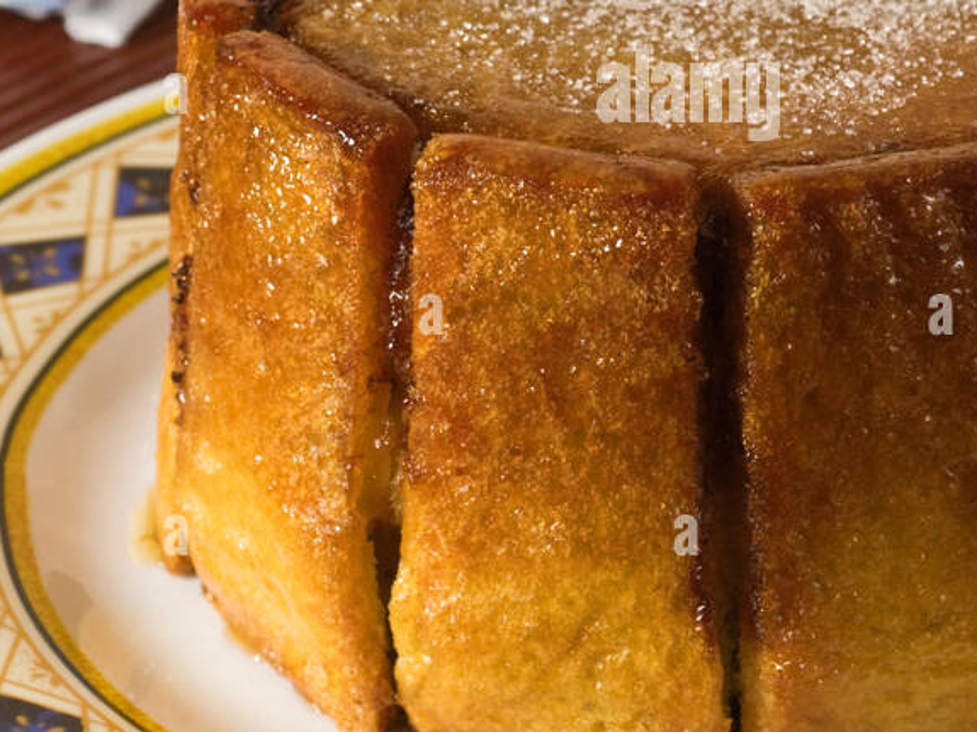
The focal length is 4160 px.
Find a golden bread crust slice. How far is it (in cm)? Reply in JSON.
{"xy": [293, 364], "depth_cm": 58.1}
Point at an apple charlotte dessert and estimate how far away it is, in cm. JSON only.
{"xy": [724, 253], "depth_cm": 55.9}
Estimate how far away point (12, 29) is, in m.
0.80
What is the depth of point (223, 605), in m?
0.61
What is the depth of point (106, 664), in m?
0.59
